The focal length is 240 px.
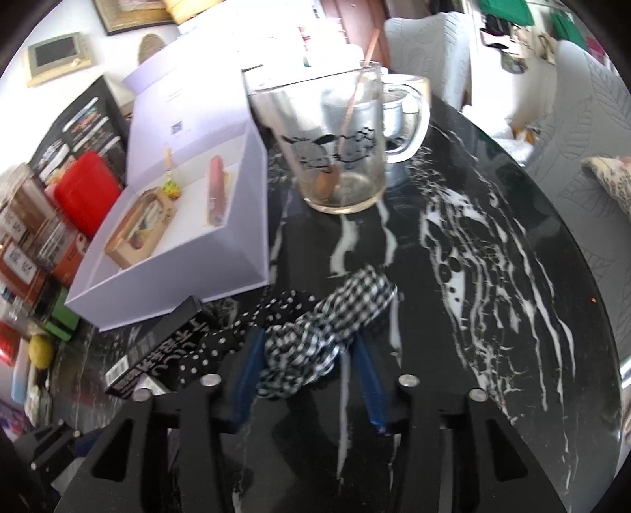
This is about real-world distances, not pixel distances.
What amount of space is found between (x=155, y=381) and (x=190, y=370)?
0.054 m

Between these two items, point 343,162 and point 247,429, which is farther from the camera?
point 343,162

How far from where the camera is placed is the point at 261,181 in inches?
9.11

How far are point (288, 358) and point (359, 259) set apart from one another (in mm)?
84

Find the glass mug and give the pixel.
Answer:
[335,146]

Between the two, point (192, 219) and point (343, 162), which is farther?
point (192, 219)

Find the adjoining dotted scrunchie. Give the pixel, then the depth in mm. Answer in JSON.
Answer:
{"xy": [221, 339], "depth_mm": 123}

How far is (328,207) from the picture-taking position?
185 millimetres

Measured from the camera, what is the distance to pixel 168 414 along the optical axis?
0.060 meters

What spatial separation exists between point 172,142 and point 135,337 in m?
0.265

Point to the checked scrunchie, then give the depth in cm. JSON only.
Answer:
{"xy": [316, 339], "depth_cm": 10.7}

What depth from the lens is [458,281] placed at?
5.09 inches

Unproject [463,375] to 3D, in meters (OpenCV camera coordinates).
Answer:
(0.079, 0.055, 0.099)

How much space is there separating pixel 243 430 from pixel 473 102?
205.7 centimetres

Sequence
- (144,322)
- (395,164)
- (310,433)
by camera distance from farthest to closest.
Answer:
(395,164) → (144,322) → (310,433)

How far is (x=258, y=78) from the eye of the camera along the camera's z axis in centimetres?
27.1

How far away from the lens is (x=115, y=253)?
19.6 cm

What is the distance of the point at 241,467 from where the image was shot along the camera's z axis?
9.8cm

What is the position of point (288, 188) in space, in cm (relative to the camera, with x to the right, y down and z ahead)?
(-2.2, -8.0, 23.2)

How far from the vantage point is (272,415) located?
0.115 meters
